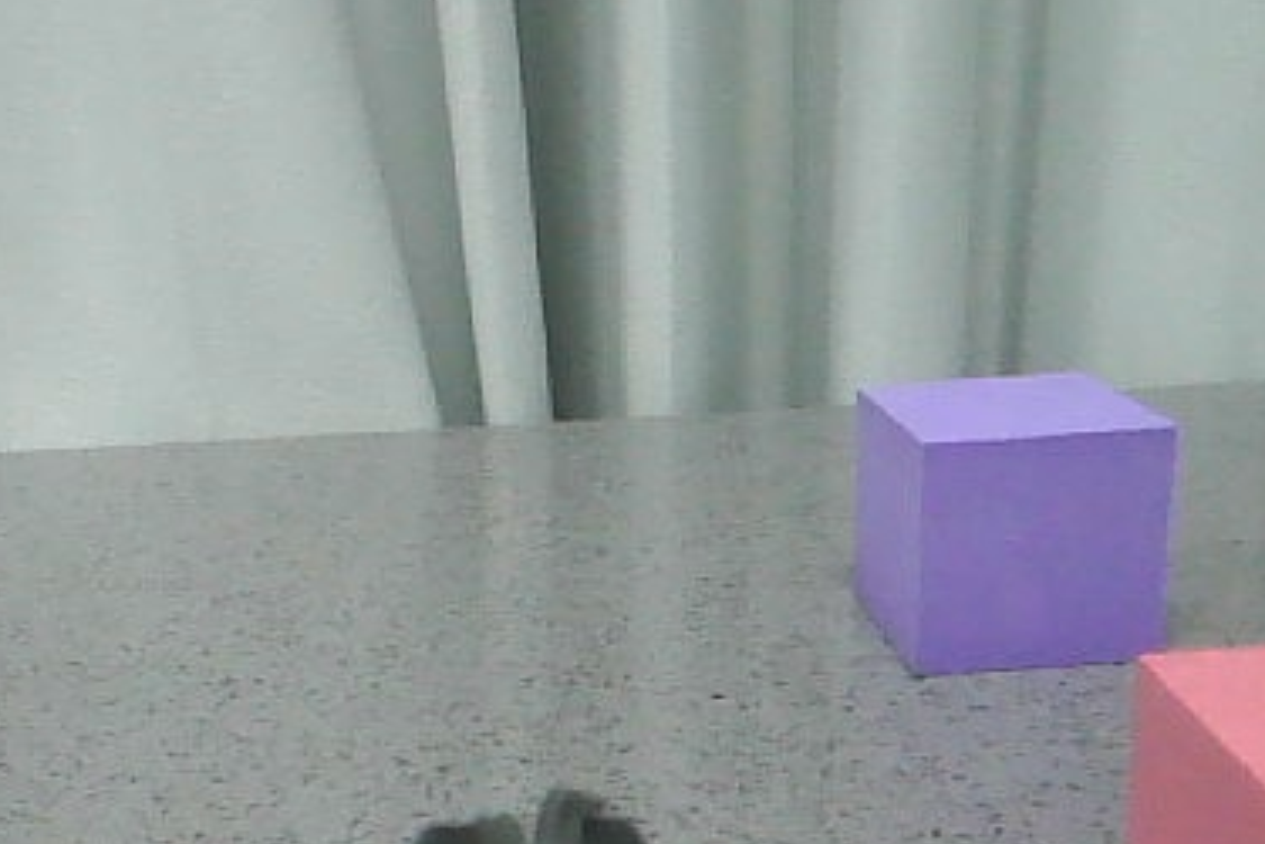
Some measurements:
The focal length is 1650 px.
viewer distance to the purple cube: 15 inches
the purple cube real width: 3 inches
